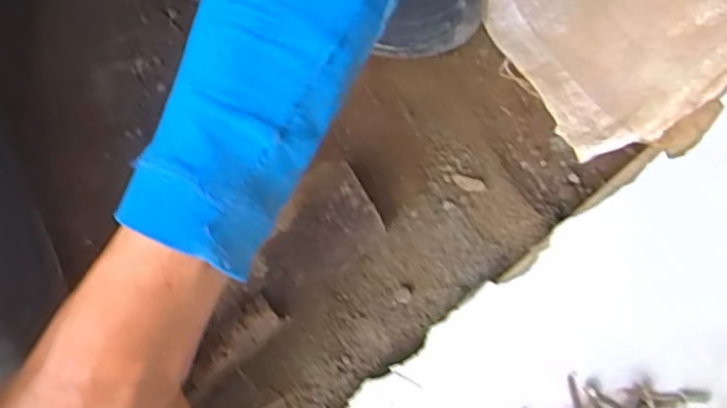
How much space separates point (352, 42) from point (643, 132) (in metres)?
0.266

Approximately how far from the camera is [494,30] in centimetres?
48.4

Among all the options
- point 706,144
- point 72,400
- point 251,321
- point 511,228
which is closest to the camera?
point 72,400

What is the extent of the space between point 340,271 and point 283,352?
5.6 cm

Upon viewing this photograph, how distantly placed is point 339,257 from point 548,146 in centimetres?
18.0

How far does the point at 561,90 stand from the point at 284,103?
0.306 metres

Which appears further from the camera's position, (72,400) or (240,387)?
(240,387)

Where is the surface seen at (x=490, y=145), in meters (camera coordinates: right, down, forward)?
(0.082, -0.039, 0.427)

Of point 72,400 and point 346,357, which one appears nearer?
point 72,400

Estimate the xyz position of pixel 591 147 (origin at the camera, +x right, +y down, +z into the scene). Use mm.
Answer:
(148, -38, 432)

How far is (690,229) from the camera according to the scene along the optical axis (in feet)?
1.314

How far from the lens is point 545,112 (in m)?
0.451

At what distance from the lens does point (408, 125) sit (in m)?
0.427

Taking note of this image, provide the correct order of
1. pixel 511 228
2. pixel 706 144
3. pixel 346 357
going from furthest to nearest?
pixel 706 144 > pixel 511 228 > pixel 346 357

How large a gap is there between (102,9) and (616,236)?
1.234ft

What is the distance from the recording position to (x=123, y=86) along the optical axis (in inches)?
15.66

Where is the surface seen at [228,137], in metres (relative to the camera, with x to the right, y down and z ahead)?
(-0.045, -0.022, 0.203)

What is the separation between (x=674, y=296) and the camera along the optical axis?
1.221ft

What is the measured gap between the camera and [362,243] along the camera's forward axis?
35.7 centimetres

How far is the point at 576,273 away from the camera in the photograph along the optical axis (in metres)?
0.368

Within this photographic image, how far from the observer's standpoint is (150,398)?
207 millimetres

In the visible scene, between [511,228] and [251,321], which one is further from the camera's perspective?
[511,228]

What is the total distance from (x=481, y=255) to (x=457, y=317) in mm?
52
